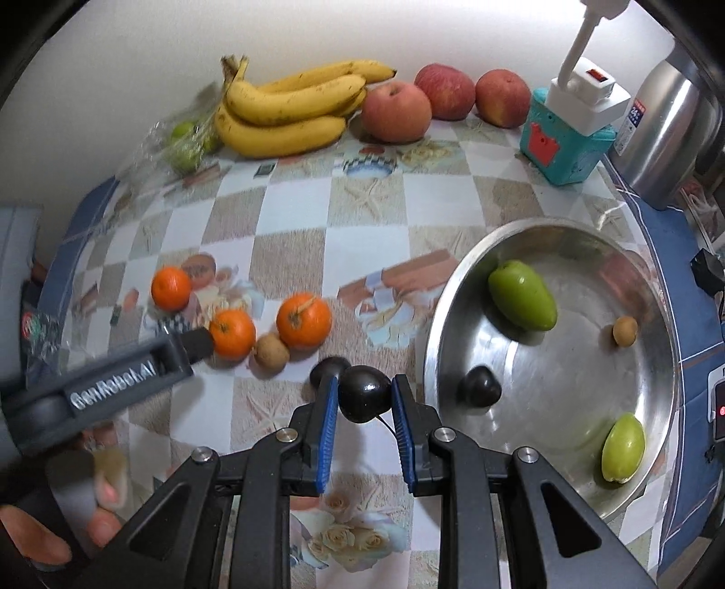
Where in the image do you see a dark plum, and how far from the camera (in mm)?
[365, 394], 118 mm

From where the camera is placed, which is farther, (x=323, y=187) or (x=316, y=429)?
(x=323, y=187)

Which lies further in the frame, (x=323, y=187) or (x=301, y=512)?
(x=323, y=187)

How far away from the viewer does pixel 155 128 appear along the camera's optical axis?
0.30 metres

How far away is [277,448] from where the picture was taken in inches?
2.83

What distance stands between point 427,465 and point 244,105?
0.34 meters

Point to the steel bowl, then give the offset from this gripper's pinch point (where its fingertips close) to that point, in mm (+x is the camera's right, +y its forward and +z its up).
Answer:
(453, 308), offset (55, 33, 38)

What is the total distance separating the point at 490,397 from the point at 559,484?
103mm

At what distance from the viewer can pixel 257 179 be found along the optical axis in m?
0.26

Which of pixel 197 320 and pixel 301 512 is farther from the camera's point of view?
pixel 197 320

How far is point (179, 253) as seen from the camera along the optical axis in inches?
9.55

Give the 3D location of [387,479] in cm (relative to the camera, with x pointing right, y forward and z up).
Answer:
(1.7, 15.8, -11.0)

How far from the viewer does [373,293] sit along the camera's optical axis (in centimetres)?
20.1

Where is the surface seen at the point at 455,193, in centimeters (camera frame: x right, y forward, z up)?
(8.4, 22.3, 10.6)

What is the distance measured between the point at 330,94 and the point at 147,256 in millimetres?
272

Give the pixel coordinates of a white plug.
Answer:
[586, 104]

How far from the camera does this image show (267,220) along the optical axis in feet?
0.77

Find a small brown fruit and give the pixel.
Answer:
(625,331)

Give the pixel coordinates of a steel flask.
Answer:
(666, 132)

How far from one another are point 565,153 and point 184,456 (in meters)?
0.44

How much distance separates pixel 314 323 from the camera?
0.17 metres

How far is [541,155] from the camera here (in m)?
0.21
